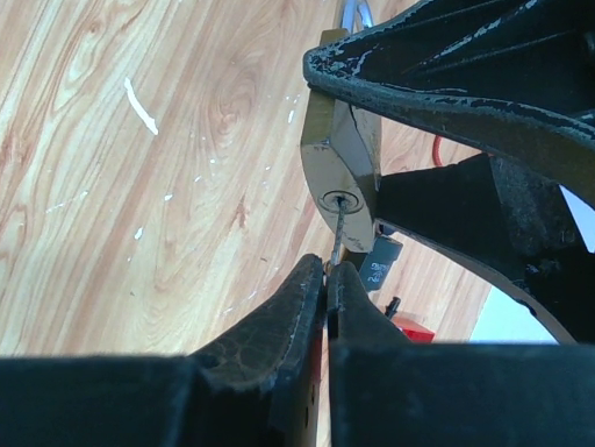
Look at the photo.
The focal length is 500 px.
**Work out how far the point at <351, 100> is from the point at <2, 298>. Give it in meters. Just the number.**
0.210

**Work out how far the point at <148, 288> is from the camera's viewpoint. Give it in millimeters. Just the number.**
313

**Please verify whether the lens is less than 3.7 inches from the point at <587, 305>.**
No.

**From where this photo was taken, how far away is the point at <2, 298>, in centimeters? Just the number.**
25.9

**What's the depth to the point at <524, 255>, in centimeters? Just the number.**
16.7

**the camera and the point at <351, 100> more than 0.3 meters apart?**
No.

